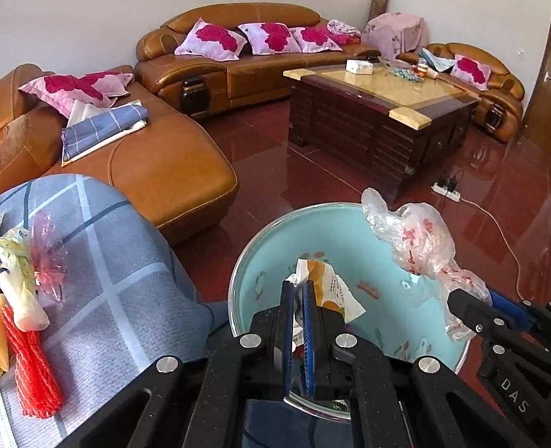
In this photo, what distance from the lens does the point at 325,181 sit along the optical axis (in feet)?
4.31

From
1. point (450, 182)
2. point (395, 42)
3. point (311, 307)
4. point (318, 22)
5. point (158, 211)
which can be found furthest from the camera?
point (395, 42)

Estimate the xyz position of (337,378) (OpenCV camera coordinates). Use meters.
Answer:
(0.017, 0.044, 0.065)

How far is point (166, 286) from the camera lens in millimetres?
201

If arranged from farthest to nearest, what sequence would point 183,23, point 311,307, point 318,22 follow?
point 318,22 → point 183,23 → point 311,307

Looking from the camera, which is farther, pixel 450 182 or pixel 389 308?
pixel 450 182

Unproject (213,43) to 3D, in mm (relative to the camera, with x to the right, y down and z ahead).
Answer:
(-488, -1339, 1634)

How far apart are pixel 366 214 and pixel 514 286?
1223 mm

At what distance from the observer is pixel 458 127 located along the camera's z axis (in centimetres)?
132.2

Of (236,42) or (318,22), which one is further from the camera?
(318,22)

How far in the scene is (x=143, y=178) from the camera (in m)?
0.71

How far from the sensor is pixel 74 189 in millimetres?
285

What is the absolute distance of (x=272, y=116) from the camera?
1830 mm

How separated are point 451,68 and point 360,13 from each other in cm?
177.7

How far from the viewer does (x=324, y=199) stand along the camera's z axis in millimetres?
1219

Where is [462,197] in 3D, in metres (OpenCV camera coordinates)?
(1.043, -0.147, 1.229)

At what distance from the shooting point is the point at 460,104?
117.5cm

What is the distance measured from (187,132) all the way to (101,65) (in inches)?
70.54

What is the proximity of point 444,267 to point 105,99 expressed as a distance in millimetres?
1631

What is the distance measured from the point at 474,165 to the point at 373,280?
5.893ft

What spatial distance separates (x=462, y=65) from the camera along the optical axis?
2.05 meters

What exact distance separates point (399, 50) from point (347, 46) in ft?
3.32

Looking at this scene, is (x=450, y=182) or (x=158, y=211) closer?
(x=158, y=211)
